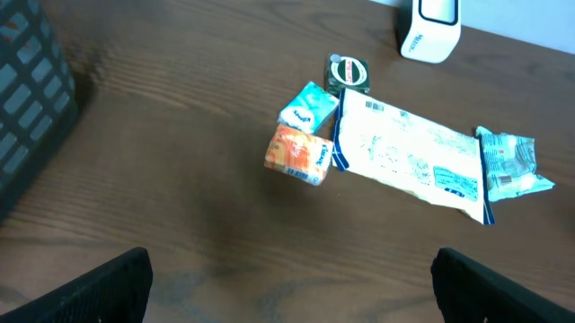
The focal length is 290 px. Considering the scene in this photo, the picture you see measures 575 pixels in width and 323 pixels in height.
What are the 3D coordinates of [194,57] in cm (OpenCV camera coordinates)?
(-13.8, -15.0, 42.0)

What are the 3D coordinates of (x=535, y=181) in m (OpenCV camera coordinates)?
(0.317, 0.026, 0.373)

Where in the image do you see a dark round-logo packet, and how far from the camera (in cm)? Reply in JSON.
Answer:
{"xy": [348, 74], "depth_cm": 42.7}

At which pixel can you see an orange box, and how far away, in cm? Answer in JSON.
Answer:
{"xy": [298, 155], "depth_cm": 34.5}

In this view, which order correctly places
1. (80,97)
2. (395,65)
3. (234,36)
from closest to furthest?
(80,97) → (234,36) → (395,65)

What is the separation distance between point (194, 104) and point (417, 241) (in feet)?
1.087

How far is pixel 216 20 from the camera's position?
46.4 cm

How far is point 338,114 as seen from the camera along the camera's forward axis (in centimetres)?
38.5

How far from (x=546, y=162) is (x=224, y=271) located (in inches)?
20.19

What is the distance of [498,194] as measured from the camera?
380mm

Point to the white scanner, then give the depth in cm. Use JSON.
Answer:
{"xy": [431, 28], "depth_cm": 46.2}

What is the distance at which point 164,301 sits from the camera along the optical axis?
0.276 m

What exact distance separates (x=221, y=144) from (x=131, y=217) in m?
0.129

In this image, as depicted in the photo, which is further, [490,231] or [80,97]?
[490,231]

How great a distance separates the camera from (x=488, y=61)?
1.812 ft

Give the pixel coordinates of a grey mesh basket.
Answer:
(31,100)

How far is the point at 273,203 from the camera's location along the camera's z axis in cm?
34.2

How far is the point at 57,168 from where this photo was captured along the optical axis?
1.025ft

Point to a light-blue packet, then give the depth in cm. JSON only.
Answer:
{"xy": [508, 163], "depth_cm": 39.1}

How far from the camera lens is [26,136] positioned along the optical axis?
262mm

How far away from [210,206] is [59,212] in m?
0.149

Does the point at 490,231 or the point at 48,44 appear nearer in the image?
the point at 48,44

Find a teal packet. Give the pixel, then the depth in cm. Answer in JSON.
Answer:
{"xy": [307, 108], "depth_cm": 37.5}
